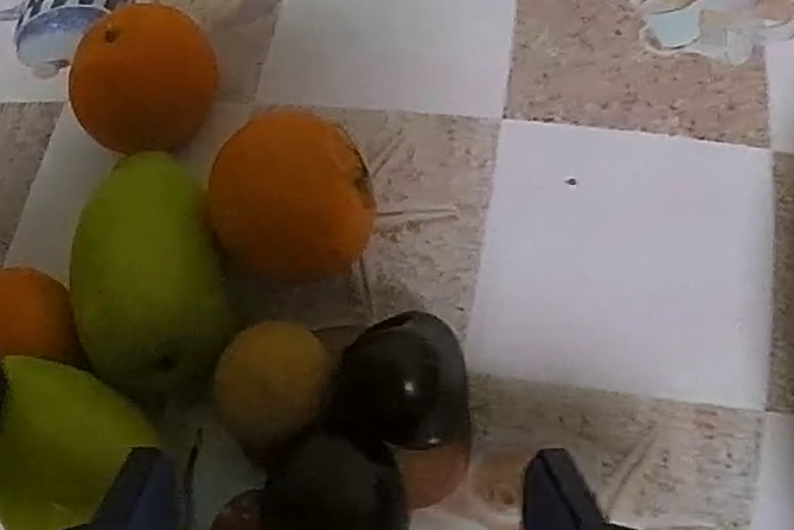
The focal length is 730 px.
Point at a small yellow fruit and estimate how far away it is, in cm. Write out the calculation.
Pixel: (271, 384)
Endpoints: (218, 414), (327, 344)
Apparent size = sqrt((327 - 218)^2 + (414 - 344)^2) = 130 px
Actual size: about 2.6 cm
Depth = focal length * actual size / apparent size = 730 * 2.6 / 130 = 14.6 cm
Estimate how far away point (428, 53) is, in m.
0.180
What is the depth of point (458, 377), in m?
0.134
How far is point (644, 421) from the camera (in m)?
0.138
